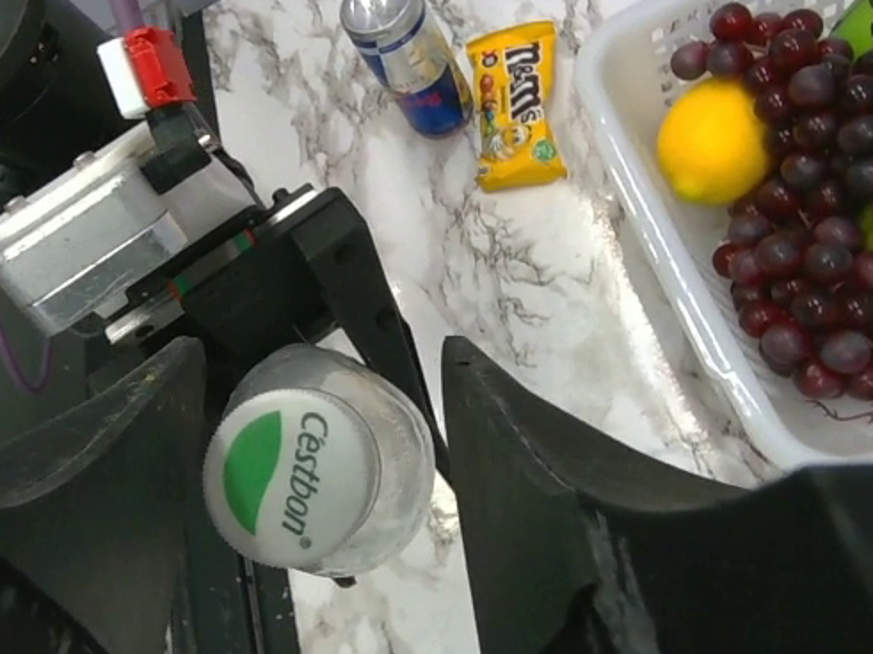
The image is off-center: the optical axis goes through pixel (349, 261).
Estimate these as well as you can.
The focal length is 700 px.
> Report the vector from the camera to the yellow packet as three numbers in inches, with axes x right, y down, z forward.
(4.7, -5.7, 19.9)
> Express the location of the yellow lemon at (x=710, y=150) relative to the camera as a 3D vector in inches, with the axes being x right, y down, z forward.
(7.8, -2.4, 14.9)
